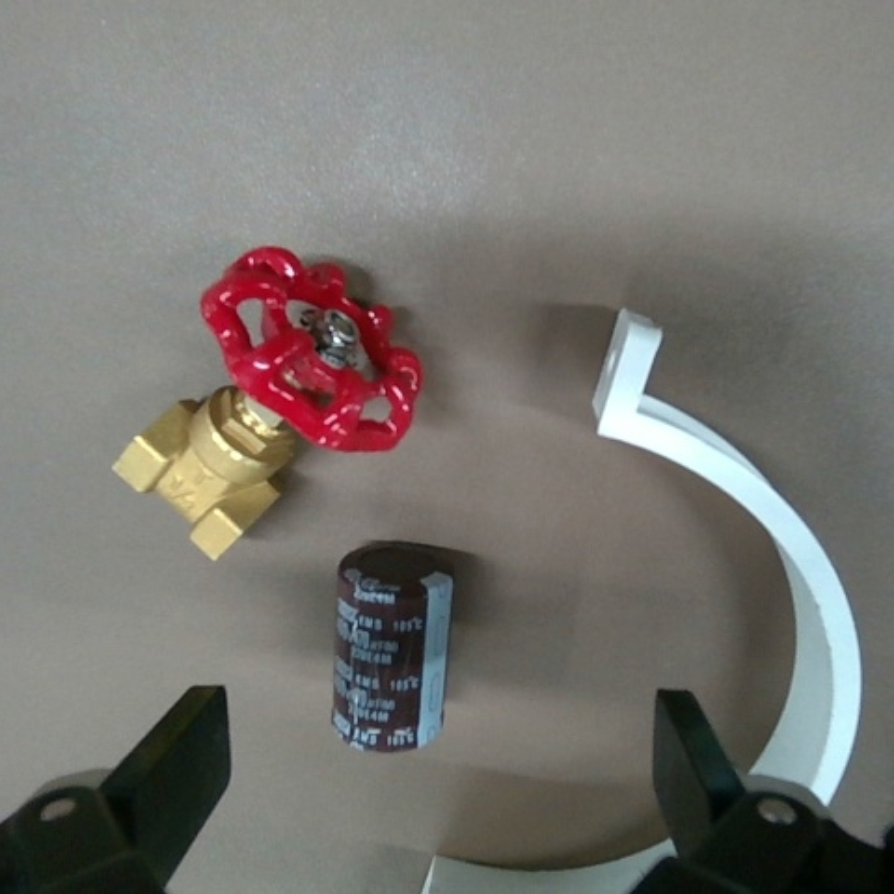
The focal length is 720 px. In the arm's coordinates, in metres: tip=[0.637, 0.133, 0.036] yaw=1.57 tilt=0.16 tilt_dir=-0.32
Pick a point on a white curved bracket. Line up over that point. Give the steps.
White curved bracket: at (833, 650)
Spot straight below the gripper: (450, 677)
Gap right in the picture ≈ 0.093 m
Gap up in the picture ≈ 0.011 m
Picture right, in the arm's axes = (cos(yaw), sin(yaw)) = (cos(1.57), sin(1.57)) = (0.001, 1.000)
Picture up, in the arm's axes = (-sin(yaw), cos(yaw)) = (-1.000, 0.001)
Move = gap right · picture right + gap up · picture up = 0.093 · (0.001, 1.000) + 0.011 · (-1.000, 0.001) = (-0.011, 0.093) m
Target = tip + move = (0.637, 0.133) + (-0.011, 0.093) = (0.626, 0.226) m
Distance to move = √((-0.011)² + 0.093²) = 0.094 m
Already lined up (within 0.02 m)? 0.094 ≥ 0.02, so no
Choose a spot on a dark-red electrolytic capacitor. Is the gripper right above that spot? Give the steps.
Dark-red electrolytic capacitor: at (393, 643)
Spot straight below the gripper: (450, 677)
Gap right in the picture ≈ -0.012 m
Gap up in the picture ≈ 0.015 m
Picture right, in the arm's axes = (cos(yaw), sin(yaw)) = (cos(1.57), sin(1.57)) = (0.001, 1.000)
Picture up, in the arm's axes = (-sin(yaw), cos(yaw)) = (-1.000, 0.001)
Move = gap right · picture right + gap up · picture up = -0.012 · (0.001, 1.000) + 0.015 · (-1.000, 0.001) = (-0.015, -0.012) m
Target = tip + move = (0.637, 0.133) + (-0.015, -0.012) = (0.622, 0.121) m
Distance to move = √((-0.015)² + (-0.012)²) = 0.019 m
Lined up (within 0.02 m)? 0.019 < 0.02, so yes
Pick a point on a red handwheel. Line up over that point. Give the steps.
Red handwheel: at (304, 364)
Spot straight below the gripper: (450, 677)
Gap right in the picture ≈ -0.023 m
Gap up in the picture ≈ 0.084 m
Picture right, in the arm's axes = (cos(yaw), sin(yaw)) = (cos(1.57), sin(1.57)) = (0.001, 1.000)
Picture up, in the arm's axes = (-sin(yaw), cos(yaw)) = (-1.000, 0.001)
Move = gap right · picture right + gap up · picture up = -0.023 · (0.001, 1.000) + 0.084 · (-1.000, 0.001) = (-0.084, -0.023) m
Target = tip + move = (0.637, 0.133) + (-0.084, -0.023) = (0.553, 0.110) m
Distance to move = √((-0.084)² + (-0.023)²) = 0.087 m
Already lined up (within 0.02 m)? 0.087 ≥ 0.02, so no
